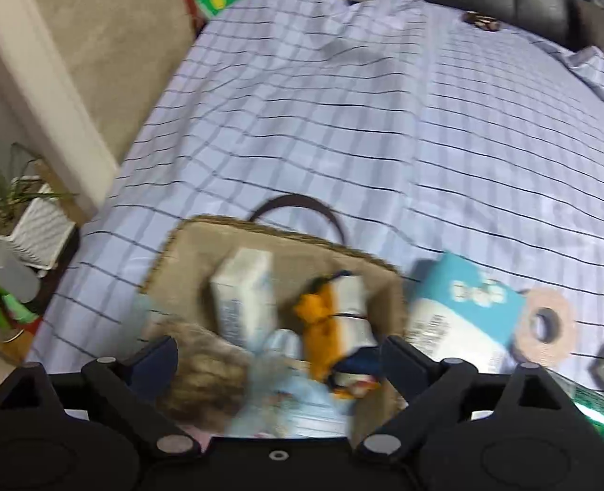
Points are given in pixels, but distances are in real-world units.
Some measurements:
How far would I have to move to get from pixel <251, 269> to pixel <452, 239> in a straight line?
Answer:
Approx. 23.9 centimeters
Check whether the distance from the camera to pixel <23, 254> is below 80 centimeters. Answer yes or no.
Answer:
Yes
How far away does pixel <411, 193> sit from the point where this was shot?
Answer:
Approx. 37.6 centimeters
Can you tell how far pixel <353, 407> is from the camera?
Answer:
Approx. 23.9 centimeters
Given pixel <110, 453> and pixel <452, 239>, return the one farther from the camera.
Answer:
Pixel <452, 239>
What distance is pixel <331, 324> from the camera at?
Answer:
Approx. 24.0 centimeters
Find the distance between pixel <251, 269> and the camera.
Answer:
Approx. 24.4 centimeters
